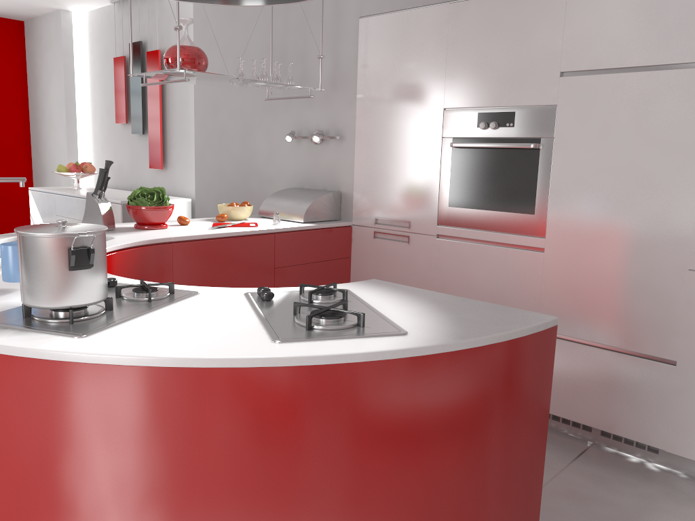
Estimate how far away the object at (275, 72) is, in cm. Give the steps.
Endpoints: (279, 63), (275, 83)
True size ≈ 11.3 cm
Size in the image = sqrt((279 - 275)^2 + (83 - 63)^2) = 20 px
Focal length ≈ 600 px
Depth = focal length * true size / size in the image = 600 * 11.3 / 20 = 339.0 cm
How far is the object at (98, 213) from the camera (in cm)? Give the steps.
Endpoints: (87, 191), (114, 229)
True size ≈ 21.7 cm
Size in the image = sqrt((114 - 87)^2 + (229 - 191)^2) = 47 px
Depth = focal length * true size / size in the image = 600 * 21.7 / 47 = 277.0 cm
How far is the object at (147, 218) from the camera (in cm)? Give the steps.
Endpoints: (126, 207), (174, 206)
True size ≈ 23.6 cm
Size in the image = sqrt((174 - 126)^2 + (207 - 206)^2) = 48 px
Depth = focal length * true size / size in the image = 600 * 23.6 / 48 = 295.0 cm
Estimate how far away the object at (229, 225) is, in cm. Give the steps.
Endpoints: (212, 226), (249, 224)
True size ≈ 19.7 cm
Size in the image = sqrt((249 - 212)^2 + (226 - 224)^2) = 37 px
Depth = focal length * true size / size in the image = 600 * 19.7 / 37 = 319.5 cm
